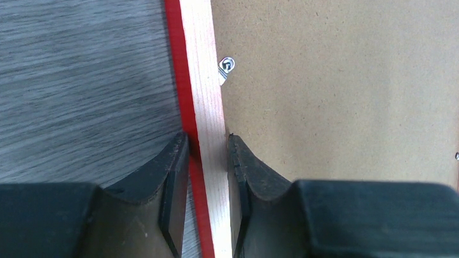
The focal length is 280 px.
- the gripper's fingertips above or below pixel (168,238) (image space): Above.
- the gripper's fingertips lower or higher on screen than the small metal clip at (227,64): Lower.
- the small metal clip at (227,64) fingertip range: 4.3 cm.
